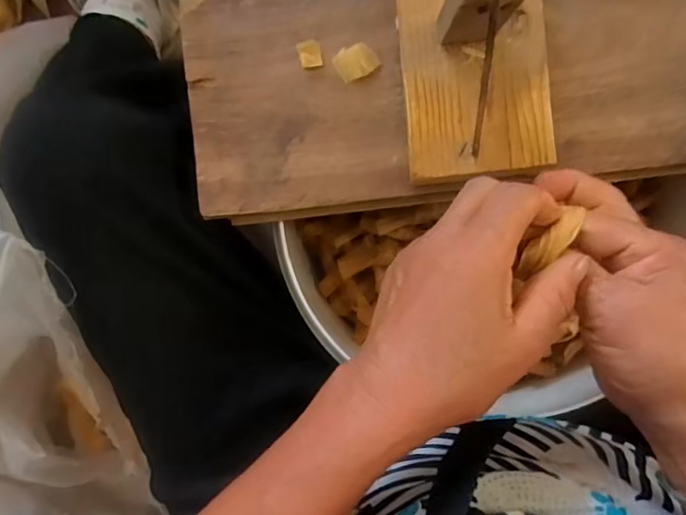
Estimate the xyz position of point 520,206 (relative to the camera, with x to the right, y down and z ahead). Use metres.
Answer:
(0.081, -0.023, 0.245)

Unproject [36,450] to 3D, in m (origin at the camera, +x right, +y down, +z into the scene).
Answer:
(-0.233, 0.146, 0.407)

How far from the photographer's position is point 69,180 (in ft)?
1.062

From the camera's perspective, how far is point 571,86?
0.349 meters

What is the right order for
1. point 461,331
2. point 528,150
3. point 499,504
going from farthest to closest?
point 528,150 → point 499,504 → point 461,331

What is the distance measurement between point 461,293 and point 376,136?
158 mm

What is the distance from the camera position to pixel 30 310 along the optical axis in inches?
12.10

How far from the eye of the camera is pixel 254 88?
14.14 inches

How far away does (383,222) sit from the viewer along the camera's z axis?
1.387 ft

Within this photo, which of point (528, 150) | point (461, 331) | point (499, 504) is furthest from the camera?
point (528, 150)

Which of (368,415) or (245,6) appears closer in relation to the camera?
(368,415)

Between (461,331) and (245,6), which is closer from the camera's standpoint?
(461,331)

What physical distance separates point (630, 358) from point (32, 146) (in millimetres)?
347

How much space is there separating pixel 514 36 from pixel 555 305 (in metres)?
0.183

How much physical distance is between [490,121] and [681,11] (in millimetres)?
148

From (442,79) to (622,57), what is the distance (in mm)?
121

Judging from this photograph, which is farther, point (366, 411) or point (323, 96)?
point (323, 96)

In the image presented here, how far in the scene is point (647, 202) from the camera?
17.03 inches

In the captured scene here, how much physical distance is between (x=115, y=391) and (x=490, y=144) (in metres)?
0.298

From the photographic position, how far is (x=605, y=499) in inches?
10.68

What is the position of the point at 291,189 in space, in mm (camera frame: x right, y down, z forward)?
(-34, -45, 355)

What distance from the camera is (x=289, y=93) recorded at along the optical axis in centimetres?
35.8

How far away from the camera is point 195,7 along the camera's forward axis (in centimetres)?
36.3
